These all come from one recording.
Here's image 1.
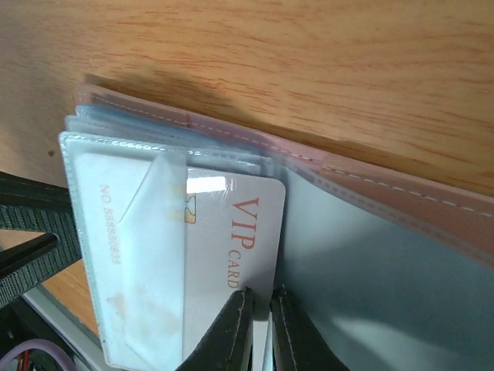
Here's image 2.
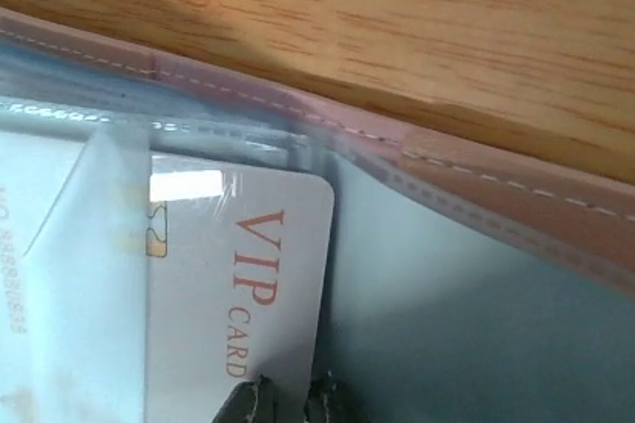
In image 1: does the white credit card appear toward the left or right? left
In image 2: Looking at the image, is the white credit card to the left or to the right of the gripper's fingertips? left
